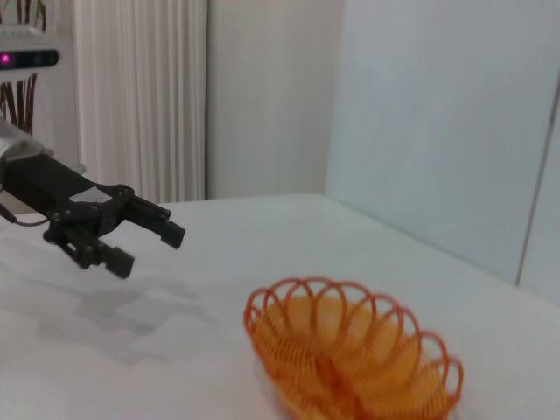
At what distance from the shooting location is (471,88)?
513mm

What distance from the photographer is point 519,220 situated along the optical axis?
1.563ft

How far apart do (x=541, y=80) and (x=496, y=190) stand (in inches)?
4.13

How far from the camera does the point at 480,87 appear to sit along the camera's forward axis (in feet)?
1.65

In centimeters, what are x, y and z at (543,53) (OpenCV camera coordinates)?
(21.2, -13.0, 44.0)

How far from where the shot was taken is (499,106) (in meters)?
0.48

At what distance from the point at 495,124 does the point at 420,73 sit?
120 mm

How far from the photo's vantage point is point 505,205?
1.601ft

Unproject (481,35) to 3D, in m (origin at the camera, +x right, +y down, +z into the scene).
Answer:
(0.182, -0.164, 0.498)

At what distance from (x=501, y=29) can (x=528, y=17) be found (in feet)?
0.09

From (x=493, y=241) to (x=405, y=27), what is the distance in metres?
0.26

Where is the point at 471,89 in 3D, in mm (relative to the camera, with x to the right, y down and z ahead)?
(178, -117, 513)

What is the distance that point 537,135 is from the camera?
1.481ft

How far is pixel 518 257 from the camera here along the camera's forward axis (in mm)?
479

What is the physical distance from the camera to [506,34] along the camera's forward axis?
0.47 meters

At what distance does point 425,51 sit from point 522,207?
20.1 centimetres

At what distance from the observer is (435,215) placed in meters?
0.57

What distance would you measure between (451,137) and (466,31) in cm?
10.2
